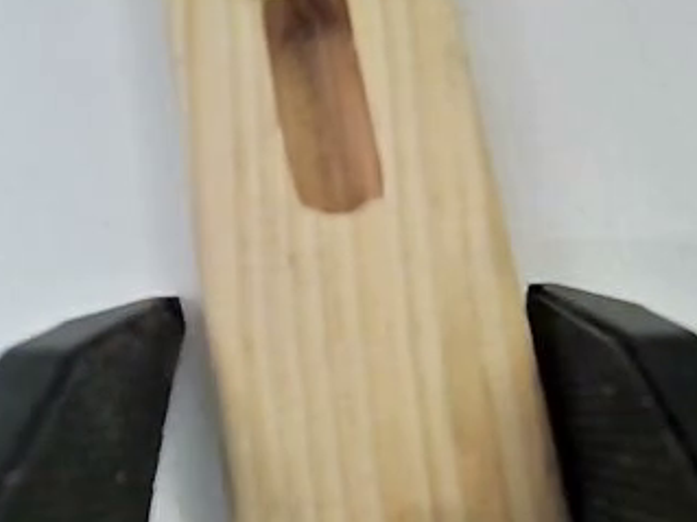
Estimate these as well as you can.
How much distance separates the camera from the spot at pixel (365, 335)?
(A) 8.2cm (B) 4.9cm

A

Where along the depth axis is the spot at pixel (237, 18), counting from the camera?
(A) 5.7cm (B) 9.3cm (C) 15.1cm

B

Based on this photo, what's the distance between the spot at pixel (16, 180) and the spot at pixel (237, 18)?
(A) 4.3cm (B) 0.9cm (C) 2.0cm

A

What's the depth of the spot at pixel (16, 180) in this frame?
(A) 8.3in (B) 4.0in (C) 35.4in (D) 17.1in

B

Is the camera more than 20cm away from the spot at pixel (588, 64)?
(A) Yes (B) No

B

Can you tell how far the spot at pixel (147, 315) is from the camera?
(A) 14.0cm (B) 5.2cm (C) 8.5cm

C

